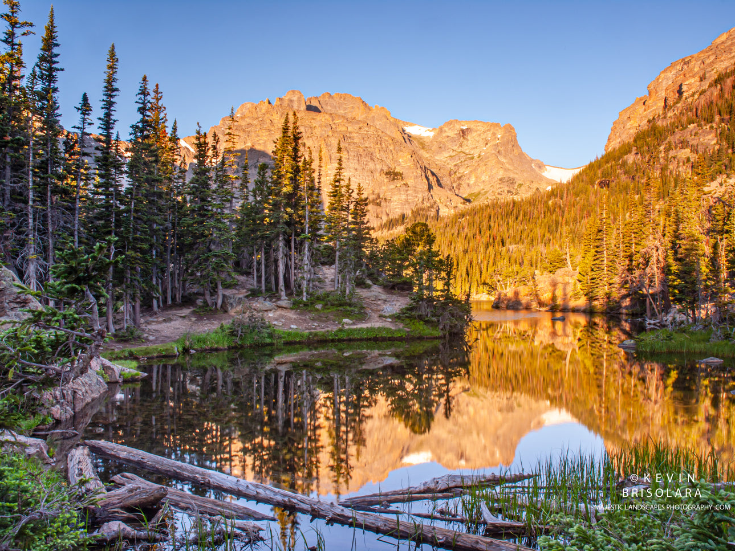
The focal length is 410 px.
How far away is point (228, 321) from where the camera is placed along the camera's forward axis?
110 feet

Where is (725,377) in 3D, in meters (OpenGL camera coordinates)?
(18.57, -5.30, -21.39)

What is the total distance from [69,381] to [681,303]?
46.8 metres

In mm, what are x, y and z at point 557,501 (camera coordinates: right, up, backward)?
(3196, -3801, -6933)

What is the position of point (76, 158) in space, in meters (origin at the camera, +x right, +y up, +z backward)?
(-19.33, 7.75, -27.58)

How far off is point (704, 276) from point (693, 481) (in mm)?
35079

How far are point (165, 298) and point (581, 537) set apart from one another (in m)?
41.4

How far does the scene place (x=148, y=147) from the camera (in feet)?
103

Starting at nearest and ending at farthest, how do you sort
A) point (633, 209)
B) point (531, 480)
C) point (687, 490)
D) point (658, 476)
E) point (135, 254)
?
point (687, 490), point (658, 476), point (531, 480), point (135, 254), point (633, 209)

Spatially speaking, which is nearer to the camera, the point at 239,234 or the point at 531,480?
the point at 531,480

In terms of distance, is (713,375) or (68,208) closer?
(713,375)

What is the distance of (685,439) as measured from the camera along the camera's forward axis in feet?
41.7

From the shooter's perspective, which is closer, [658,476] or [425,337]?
[658,476]

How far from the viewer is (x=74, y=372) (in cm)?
501

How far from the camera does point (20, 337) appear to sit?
14.5 ft

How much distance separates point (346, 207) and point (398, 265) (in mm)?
14452

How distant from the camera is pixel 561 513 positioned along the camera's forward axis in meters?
5.71

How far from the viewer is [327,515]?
749cm

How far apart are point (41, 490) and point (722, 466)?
11593 millimetres

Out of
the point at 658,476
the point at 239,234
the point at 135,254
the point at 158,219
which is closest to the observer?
the point at 658,476

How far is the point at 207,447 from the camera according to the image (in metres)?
11.9

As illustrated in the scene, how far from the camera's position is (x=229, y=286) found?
43816 millimetres

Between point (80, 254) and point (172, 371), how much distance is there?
19660 millimetres
